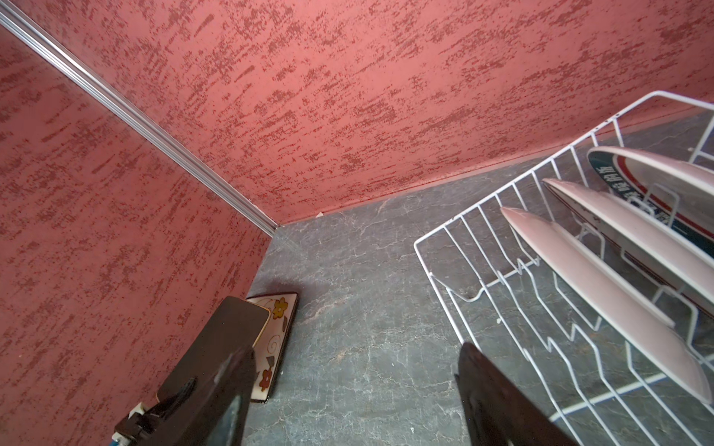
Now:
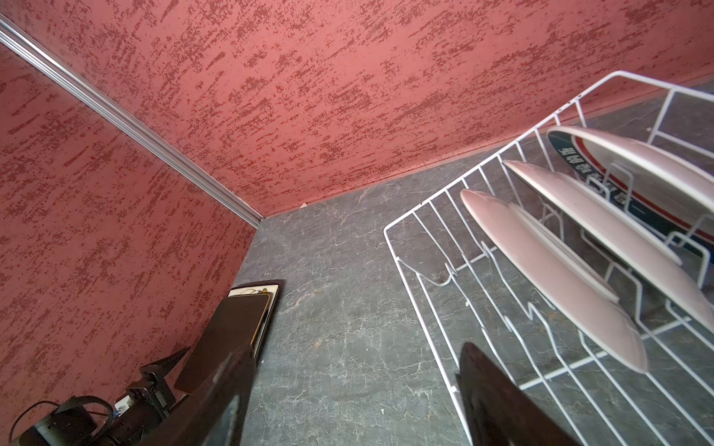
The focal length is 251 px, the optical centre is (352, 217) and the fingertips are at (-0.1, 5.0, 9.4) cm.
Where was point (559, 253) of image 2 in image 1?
[609, 272]
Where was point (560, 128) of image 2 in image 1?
[603, 148]
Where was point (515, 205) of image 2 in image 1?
[554, 222]
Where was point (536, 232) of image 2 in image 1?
[582, 250]
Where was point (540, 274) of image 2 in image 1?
[592, 292]
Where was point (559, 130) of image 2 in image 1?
[601, 150]
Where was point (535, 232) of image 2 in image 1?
[581, 250]
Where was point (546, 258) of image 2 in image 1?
[595, 277]
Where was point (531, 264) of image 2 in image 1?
[581, 281]
